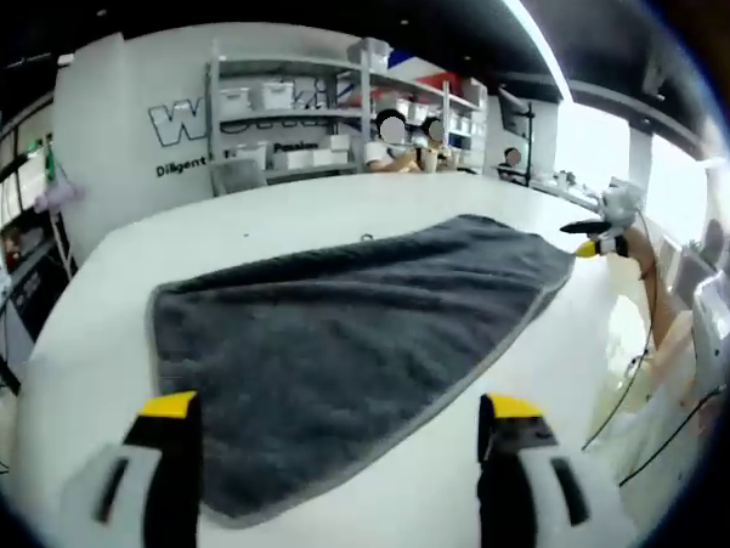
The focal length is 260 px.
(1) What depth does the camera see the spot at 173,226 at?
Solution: 22.8 in
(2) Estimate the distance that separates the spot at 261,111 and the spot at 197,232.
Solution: 66.3 in
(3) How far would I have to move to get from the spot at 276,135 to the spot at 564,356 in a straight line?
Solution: 114.7 in
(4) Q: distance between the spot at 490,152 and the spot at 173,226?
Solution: 242.4 in
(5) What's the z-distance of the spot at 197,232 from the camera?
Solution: 20.1 in
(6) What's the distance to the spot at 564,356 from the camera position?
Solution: 7.9 in
